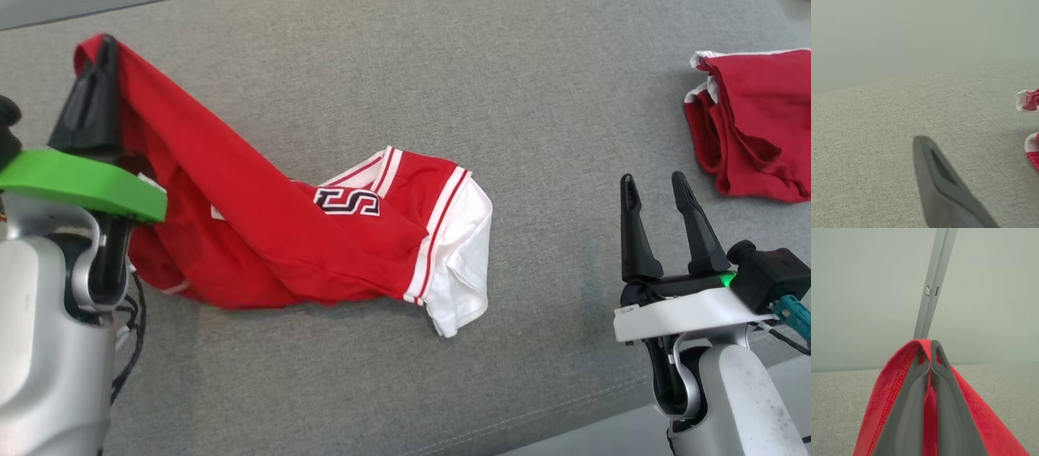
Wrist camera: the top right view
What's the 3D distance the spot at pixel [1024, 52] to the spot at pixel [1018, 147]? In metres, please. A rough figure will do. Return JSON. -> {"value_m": 0.59}
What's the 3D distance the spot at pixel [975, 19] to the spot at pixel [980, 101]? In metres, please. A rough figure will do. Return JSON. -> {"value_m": 0.44}
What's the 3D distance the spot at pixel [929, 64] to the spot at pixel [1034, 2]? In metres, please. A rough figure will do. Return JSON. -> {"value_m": 0.27}
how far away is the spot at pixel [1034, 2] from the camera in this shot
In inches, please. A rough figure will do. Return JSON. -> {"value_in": 31}
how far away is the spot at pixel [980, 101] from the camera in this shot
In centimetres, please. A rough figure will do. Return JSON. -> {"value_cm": 37}
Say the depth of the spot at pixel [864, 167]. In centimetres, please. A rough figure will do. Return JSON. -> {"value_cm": 27}
